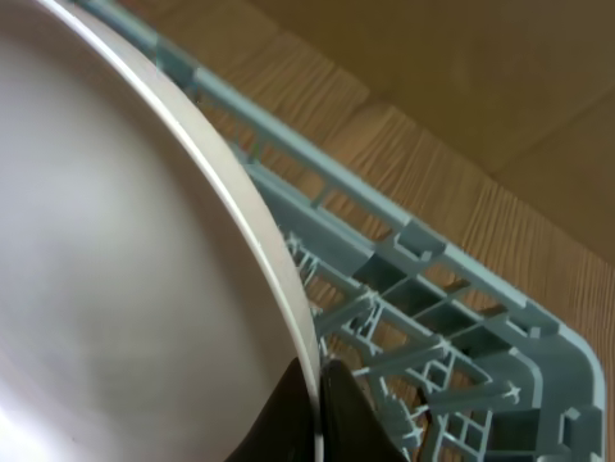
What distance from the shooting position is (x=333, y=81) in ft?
1.484

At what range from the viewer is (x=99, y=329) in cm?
13.4

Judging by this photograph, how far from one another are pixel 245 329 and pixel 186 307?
0.067ft

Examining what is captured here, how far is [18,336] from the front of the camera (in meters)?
0.147

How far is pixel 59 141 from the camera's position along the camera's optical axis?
10.9 centimetres

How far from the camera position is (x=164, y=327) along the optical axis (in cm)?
12.5

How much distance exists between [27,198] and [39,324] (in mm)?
47

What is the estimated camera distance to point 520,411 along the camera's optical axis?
0.967 ft

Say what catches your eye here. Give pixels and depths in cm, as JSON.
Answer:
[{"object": "pale pink round plate", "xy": [78, 257], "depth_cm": 12.5}]

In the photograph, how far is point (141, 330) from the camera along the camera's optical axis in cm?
12.9

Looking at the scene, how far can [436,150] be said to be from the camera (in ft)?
1.519

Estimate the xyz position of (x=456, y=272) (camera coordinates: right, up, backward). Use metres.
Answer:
(0.096, -0.027, -0.265)

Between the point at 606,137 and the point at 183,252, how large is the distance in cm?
43.5

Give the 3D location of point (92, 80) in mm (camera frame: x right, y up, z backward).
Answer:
(-48, 34, -93)

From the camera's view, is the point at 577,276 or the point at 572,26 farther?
the point at 577,276

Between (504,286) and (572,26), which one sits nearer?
(504,286)

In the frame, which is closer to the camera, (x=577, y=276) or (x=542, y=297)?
(x=542, y=297)

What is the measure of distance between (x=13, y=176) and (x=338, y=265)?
0.226 metres
